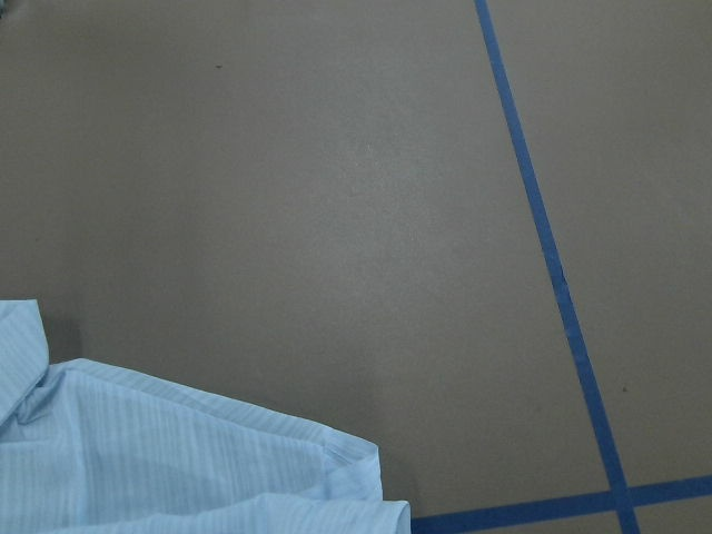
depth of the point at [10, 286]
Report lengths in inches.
11.9in
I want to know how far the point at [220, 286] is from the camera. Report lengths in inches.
12.3in
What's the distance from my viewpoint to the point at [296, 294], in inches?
12.4in
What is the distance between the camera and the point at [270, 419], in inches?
11.1in
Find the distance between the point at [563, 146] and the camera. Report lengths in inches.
14.8in
